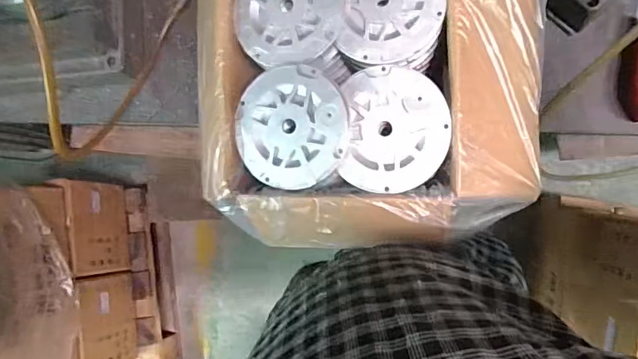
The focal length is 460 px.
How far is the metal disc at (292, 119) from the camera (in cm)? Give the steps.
Edges: (292, 64), (292, 190)
True size ≈ 14.2 cm
Apparent size = 190 − 64 = 126 px
Depth = focal length × true size / apparent size = 460 × 14.2 / 126 = 51.8 cm
